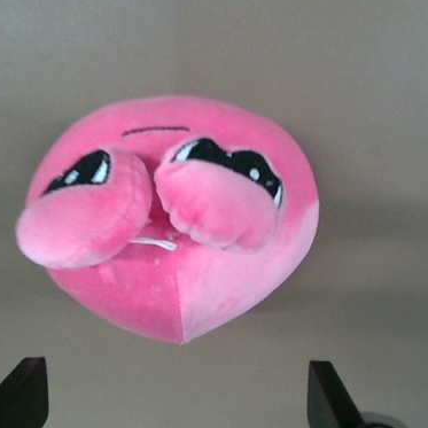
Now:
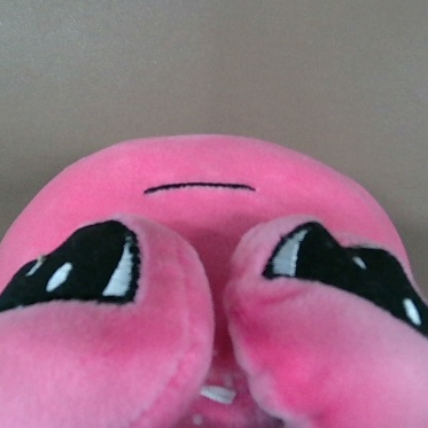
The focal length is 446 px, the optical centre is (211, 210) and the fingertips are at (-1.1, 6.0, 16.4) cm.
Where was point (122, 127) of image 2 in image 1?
[112, 92]
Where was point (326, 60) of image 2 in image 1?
[258, 32]
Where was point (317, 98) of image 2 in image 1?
[253, 61]
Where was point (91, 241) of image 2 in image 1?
[87, 159]
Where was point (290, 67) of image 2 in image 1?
[232, 39]
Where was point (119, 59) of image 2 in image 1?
[107, 41]
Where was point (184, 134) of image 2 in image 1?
[148, 97]
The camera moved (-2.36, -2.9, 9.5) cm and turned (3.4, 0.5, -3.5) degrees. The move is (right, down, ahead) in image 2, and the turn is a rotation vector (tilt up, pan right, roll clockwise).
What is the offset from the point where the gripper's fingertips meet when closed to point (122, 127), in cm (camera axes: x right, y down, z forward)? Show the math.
Same point in image 1: (112, 92)
Lens distortion: small, but the point shifts too little to triangulate reliably
Depth ≈ 25.2 cm
Right of the camera = (x − centre x) × depth ÷ focal length = (122 − 211) × 25.2 ÷ 446 = -5.0 cm
Down from the camera = (y − centre y) × depth ÷ focal length = (127 − 210) × 25.2 ÷ 446 = -4.7 cm
From the fingertips = (right, down, depth) − fingertips = (-5.0, -4.7, 25.2) − (-1.1, 6.0, 16.4) = (-3.9, -10.7, 8.8) cm
Between the fingers? no
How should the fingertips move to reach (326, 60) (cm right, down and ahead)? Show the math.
Same point in image 1: (258, 32)
Lens distortion: small
Corrected for the turn = (258, 32) rotated by (-3.4, -0.5, 3.5) degrees = (263, 65)
Parallax in x = 263 − 326 = -63 px
Pixels from centre = 263 − 211 = 52 px
Depth = (focal length × move right − pixels from centre × move ahead) ÷ parallax = (446 × (-2.36) − 52 × 9.5) ÷ (-63) = (-1052.56 − 494) ÷ (-63) = -1546.56 ÷ (-63) = 24.5 cm
Right of the camera = (x − centre x) × depth ÷ focal length = (326 − 211) × 24.5 ÷ 446 = 6.3 cm
Down from the camera = (y − centre y) × depth ÷ focal length = (60 − 210) × 24.5 ÷ 446 = -8.2 cm
From the fingertips = (right, down, depth) − fingertips = (6.3, -8.2, 24.5) − (-1.1, 6.0, 16.4) = (7.4, -14.2, 8.1) cm
Between the fingers? no
